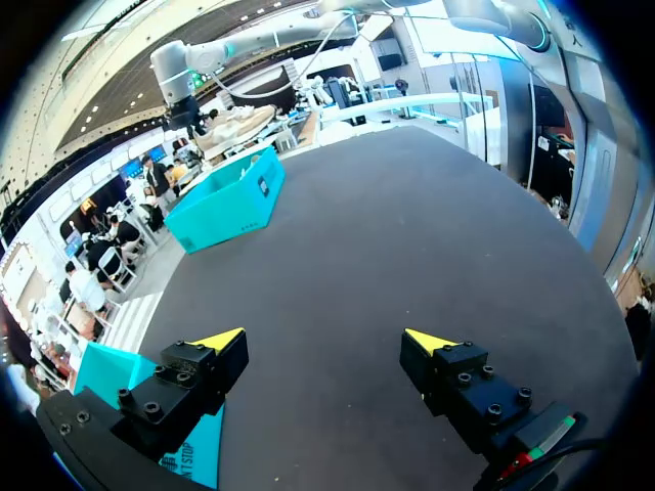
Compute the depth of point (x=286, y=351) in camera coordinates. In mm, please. 265
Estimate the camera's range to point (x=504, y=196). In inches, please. 13.3
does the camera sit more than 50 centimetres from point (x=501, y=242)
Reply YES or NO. NO
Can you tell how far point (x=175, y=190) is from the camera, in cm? 399.7
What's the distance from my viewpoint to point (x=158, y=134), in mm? 4569
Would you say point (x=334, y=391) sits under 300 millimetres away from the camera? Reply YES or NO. YES
